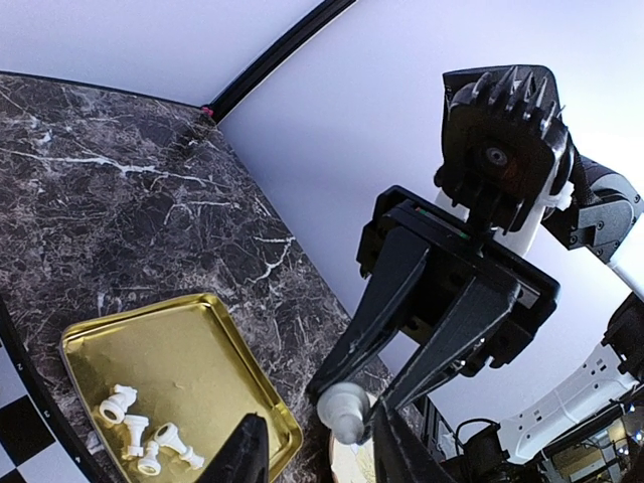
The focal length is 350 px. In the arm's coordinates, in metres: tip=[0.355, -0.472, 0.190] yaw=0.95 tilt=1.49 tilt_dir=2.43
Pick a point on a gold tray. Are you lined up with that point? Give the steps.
Gold tray: pixel (179, 351)
Going straight down, the gripper lands: below the image
Gap right in the image: about 0.012 m
Gap up in the image: about 0.131 m
Image right, in the arm's axes = (cos(yaw), sin(yaw)) = (cos(0.95), sin(0.95)) = (0.582, 0.813)
Image up, in the arm's axes = (-sin(yaw), cos(yaw)) = (-0.813, 0.582)
Move = gap right * image right + gap up * image up = 0.012 * (0.582, 0.813) + 0.131 * (-0.813, 0.582) = (-0.100, 0.086) m
New position = tip + move = (0.355, -0.472) + (-0.100, 0.086) = (0.255, -0.386) m
Distance to move = sqrt((-0.100)^2 + 0.086^2) = 0.132 m
Lined up (within 0.02 m)? 0.132 >= 0.02, so no
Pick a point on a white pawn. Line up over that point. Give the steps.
White pawn: pixel (113, 410)
Going straight down, the gripper lands: below the image
Gap right in the image: about -0.023 m
Gap up in the image: about 0.045 m
Image right, in the arm's axes = (cos(yaw), sin(yaw)) = (cos(0.95), sin(0.95)) = (0.582, 0.813)
Image up, in the arm's axes = (-sin(yaw), cos(yaw)) = (-0.813, 0.582)
Move = gap right * image right + gap up * image up = -0.023 * (0.582, 0.813) + 0.045 * (-0.813, 0.582) = (-0.050, 0.007) m
New position = tip + move = (0.355, -0.472) + (-0.050, 0.007) = (0.305, -0.465) m
Distance to move = sqrt((-0.050)^2 + 0.007^2) = 0.050 m
Already lined up (within 0.02 m)? 0.050 >= 0.02, so no
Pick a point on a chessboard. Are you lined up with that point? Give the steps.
Chessboard: pixel (45, 430)
Going straight down, the gripper lands: below the image
Gap right in the image: about -0.055 m
Gap up in the image: about 0.008 m
Image right, in the arm's axes = (cos(yaw), sin(yaw)) = (cos(0.95), sin(0.95)) = (0.582, 0.813)
Image up, in the arm's axes = (-sin(yaw), cos(yaw)) = (-0.813, 0.582)
Move = gap right * image right + gap up * image up = -0.055 * (0.582, 0.813) + 0.008 * (-0.813, 0.582) = (-0.039, -0.040) m
New position = tip + move = (0.355, -0.472) + (-0.039, -0.040) = (0.316, -0.512) m
Distance to move = sqrt((-0.039)^2 + (-0.040)^2) = 0.056 m
Lined up (within 0.02 m)? 0.056 >= 0.02, so no
